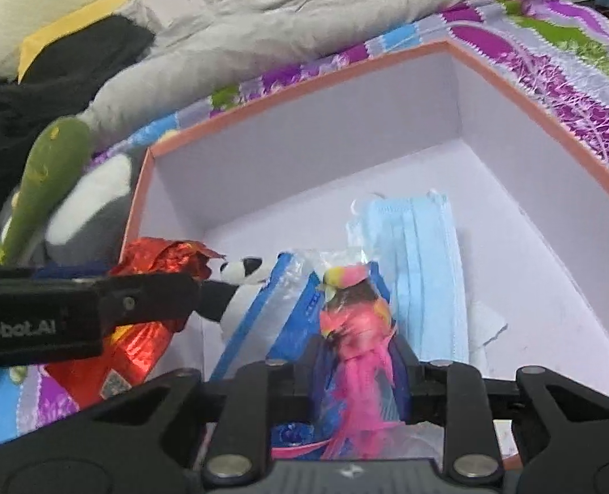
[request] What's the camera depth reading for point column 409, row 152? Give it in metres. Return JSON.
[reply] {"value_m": 0.426}
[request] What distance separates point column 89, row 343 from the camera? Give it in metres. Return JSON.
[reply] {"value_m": 0.111}
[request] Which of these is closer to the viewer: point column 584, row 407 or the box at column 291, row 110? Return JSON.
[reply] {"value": "point column 584, row 407"}
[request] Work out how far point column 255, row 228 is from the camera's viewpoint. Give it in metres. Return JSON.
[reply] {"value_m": 0.430}
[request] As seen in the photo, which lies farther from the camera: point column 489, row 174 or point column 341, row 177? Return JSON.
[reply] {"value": "point column 341, row 177"}
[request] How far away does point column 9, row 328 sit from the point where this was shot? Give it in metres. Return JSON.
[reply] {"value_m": 0.090}
